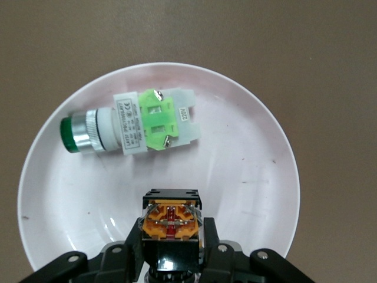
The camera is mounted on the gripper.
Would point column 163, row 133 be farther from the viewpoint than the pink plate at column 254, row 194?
No
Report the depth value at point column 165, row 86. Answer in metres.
0.153 m
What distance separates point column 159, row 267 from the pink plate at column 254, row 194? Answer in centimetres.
8.5 cm
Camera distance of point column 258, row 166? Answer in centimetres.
17.2 cm
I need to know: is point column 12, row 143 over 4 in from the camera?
Yes
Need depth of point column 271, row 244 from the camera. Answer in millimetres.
171 mm
